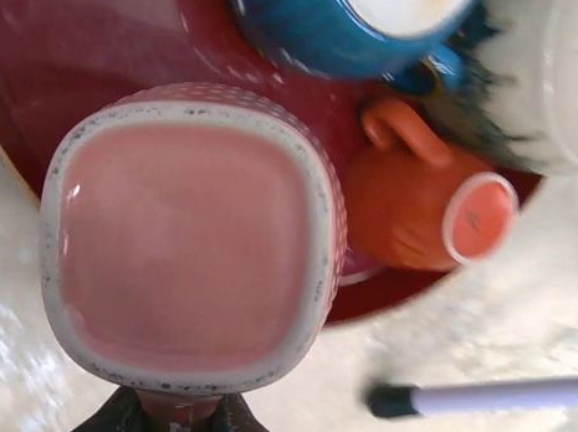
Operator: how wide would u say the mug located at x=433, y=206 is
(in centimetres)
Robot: Roughly 7.0 centimetres.
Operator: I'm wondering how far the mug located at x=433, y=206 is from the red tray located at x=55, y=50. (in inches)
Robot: About 6.1 inches.
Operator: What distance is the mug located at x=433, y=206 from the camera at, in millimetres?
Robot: The camera is 213 millimetres from the mug located at x=433, y=206.
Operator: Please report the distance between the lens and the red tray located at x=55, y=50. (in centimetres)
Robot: 19.1 centimetres from the camera.
